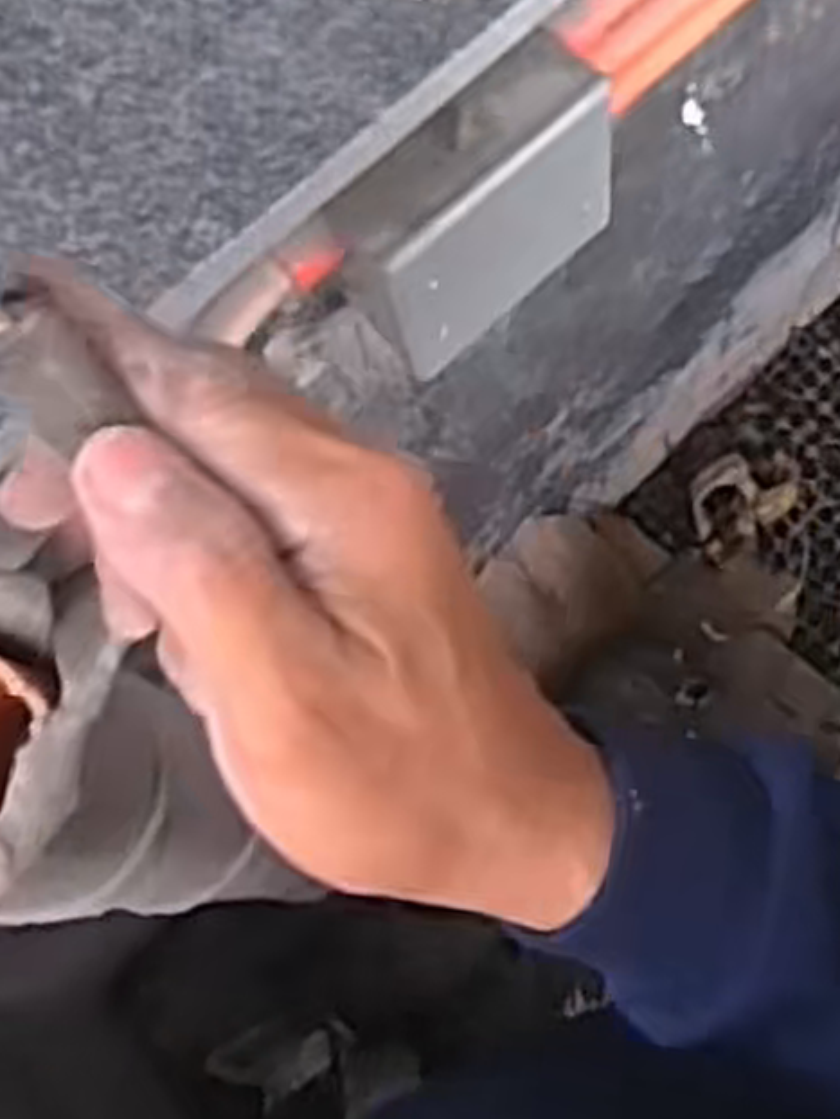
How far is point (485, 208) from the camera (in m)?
0.565
